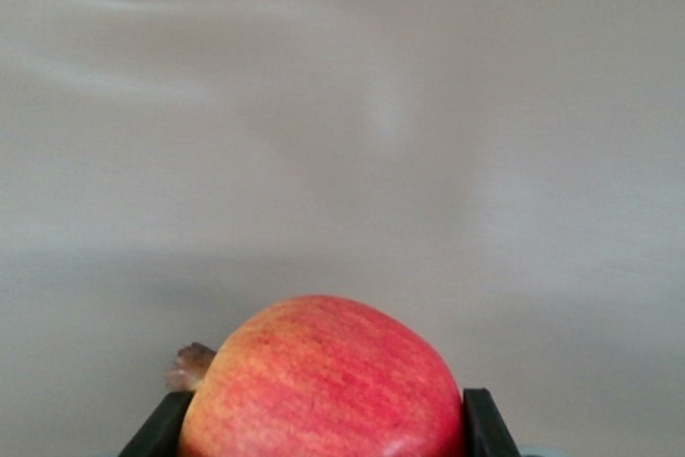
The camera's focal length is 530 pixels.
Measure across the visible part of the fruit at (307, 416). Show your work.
Real span ≈ 6.8 cm
Edges: (186, 416), (461, 416)
Span in the image = 461 − 186 = 275 px
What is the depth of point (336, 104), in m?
0.349
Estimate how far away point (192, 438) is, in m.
0.124
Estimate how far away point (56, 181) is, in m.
0.355
